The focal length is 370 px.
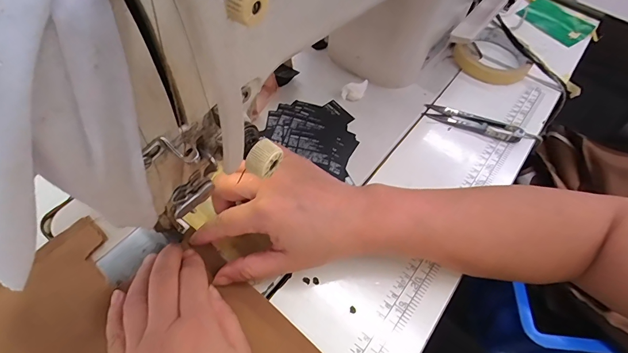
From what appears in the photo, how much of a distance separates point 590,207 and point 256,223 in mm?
246

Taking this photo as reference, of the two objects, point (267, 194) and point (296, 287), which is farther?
point (296, 287)

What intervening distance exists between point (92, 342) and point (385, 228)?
213mm

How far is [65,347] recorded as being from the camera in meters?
0.242

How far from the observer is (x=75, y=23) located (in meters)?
0.109

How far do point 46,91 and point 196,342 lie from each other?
16.4cm

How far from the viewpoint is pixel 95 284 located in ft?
0.876

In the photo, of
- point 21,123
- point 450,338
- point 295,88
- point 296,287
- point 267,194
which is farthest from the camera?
point 450,338

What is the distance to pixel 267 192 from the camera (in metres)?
0.254

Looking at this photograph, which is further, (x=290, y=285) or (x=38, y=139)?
(x=290, y=285)

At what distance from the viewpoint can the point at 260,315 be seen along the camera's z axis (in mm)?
265

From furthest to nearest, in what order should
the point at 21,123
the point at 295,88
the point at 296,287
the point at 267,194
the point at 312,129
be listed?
the point at 295,88 > the point at 312,129 > the point at 296,287 > the point at 267,194 > the point at 21,123

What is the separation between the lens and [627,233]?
0.835 ft

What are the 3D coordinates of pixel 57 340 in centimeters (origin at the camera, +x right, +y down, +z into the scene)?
(-17.0, 10.9, 24.3)

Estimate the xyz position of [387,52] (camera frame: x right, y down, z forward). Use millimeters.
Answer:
(78, -131, 387)

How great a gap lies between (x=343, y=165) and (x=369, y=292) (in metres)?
0.121

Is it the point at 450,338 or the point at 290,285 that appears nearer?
the point at 290,285

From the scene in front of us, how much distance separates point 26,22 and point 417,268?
283mm

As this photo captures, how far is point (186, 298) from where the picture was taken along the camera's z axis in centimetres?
23.5

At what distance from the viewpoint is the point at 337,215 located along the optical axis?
0.860ft

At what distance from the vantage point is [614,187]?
22.49 inches

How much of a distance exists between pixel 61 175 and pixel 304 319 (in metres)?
0.194

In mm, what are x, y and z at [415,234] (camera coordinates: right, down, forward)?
(72, 42, 262)
